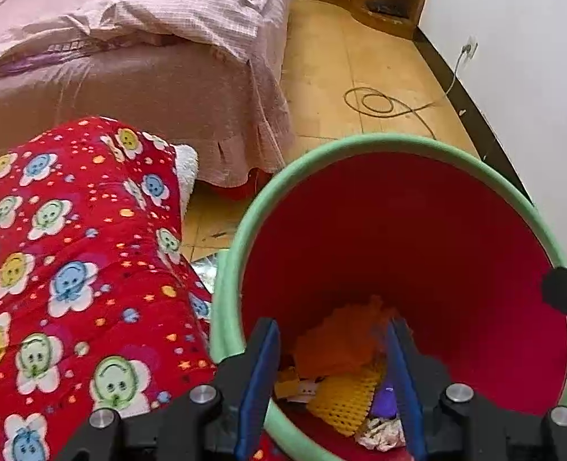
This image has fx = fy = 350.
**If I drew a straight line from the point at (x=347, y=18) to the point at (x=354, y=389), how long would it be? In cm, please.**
approx. 253.5 centimeters

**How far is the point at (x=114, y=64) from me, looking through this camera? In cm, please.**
approx. 64.7 centimeters

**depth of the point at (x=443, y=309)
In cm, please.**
approx. 33.6 centimeters

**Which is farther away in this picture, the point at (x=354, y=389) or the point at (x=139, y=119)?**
the point at (x=139, y=119)

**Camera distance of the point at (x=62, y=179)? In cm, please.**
approx. 24.8 centimeters

